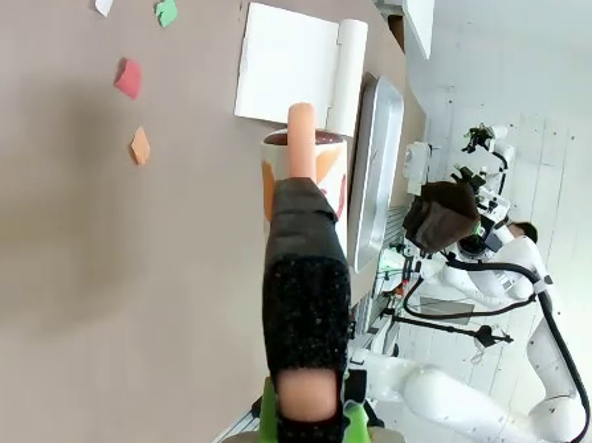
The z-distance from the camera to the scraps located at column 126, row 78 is 27.1 cm.
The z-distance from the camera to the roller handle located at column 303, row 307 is 9.5 cm.
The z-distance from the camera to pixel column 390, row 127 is 105.0 cm.
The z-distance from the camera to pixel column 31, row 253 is 22.5 cm.
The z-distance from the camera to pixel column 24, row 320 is 22.5 cm.
